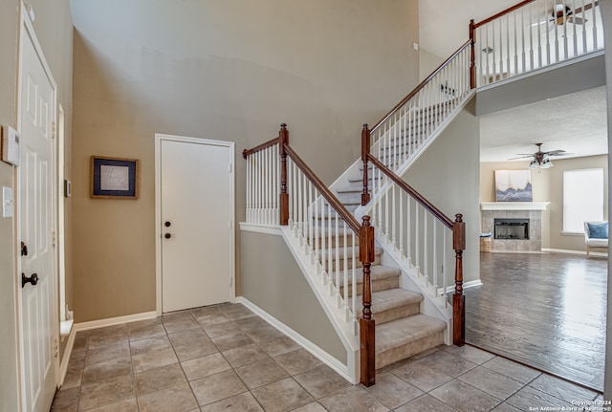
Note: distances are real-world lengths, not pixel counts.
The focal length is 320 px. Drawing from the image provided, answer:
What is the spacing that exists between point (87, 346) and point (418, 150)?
4259 mm

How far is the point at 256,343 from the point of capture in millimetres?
2961

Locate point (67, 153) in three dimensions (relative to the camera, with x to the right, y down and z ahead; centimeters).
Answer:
(-222, -49, 296)

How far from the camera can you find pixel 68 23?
2.97 meters

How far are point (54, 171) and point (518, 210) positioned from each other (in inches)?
420

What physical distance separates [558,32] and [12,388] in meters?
9.18

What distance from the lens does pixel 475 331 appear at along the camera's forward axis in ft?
10.5

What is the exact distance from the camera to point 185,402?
2.07 m

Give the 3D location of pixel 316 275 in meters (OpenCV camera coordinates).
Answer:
(0.09, 0.61, 2.77)

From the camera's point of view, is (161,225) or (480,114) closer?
(161,225)

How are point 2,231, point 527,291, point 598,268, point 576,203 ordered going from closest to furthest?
point 2,231 → point 527,291 → point 598,268 → point 576,203

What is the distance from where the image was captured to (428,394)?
2141 mm

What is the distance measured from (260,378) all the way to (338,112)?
3.97 meters

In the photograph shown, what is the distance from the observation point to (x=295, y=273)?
9.93 ft

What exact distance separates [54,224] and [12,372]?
56.0 inches

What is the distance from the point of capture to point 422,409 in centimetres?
198

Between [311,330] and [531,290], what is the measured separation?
12.7ft

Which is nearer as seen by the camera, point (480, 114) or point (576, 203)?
point (480, 114)

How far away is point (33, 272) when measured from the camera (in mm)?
1665

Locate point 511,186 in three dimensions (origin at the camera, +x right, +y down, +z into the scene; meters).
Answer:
(6.14, -0.57, 9.51)

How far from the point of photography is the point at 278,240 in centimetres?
331

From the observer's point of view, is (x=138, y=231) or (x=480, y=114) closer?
(x=138, y=231)

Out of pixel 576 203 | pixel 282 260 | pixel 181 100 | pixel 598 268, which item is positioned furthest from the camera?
pixel 576 203
